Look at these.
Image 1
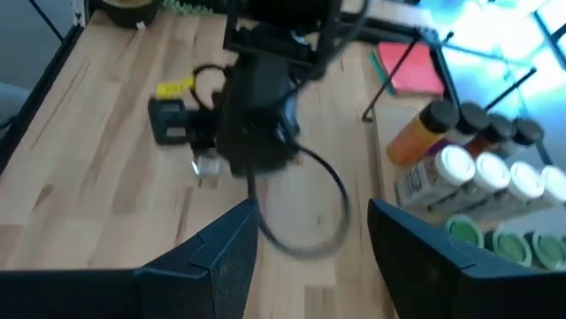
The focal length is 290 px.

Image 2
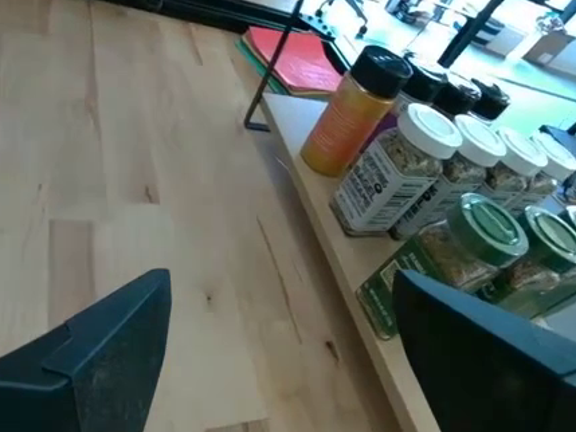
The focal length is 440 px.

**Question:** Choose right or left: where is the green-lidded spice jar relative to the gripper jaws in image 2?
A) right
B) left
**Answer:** A)

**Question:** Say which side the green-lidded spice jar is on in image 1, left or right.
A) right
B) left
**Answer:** A)

